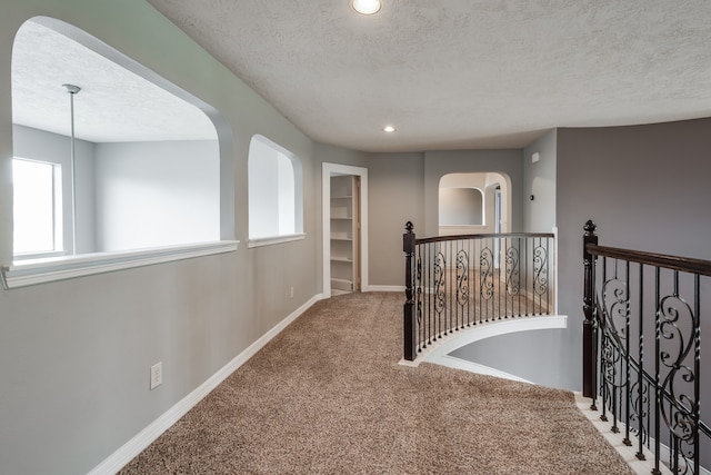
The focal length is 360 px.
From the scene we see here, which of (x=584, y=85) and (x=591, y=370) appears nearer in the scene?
(x=591, y=370)

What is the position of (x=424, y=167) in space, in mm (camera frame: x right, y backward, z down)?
(1121, -5809, -1130)

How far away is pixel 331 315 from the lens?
4414 millimetres

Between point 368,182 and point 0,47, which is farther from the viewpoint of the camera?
point 368,182

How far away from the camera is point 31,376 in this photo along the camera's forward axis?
51.1 inches

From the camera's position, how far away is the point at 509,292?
5.80 meters

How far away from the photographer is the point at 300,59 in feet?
8.17

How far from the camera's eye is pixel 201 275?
2.33 m

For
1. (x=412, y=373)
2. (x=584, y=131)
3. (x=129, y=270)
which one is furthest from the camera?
(x=584, y=131)

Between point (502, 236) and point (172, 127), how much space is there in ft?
13.8

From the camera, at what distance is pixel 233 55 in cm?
242

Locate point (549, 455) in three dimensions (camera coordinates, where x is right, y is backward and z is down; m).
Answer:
(0.93, -1.74, 1.05)

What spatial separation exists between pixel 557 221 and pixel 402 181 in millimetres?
2401

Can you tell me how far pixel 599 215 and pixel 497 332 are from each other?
1926 mm

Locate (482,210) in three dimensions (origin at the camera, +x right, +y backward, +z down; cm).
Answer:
(343, -970, -72)

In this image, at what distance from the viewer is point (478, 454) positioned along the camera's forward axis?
1756mm

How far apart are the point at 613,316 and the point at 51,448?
5173 millimetres

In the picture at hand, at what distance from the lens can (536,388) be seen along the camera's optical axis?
7.84 feet

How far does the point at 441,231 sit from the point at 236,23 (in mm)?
7903

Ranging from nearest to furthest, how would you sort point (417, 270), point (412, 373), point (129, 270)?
1. point (129, 270)
2. point (412, 373)
3. point (417, 270)

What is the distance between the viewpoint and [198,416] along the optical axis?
2105mm

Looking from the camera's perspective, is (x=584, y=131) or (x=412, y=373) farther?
(x=584, y=131)

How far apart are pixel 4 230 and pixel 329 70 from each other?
7.03 ft
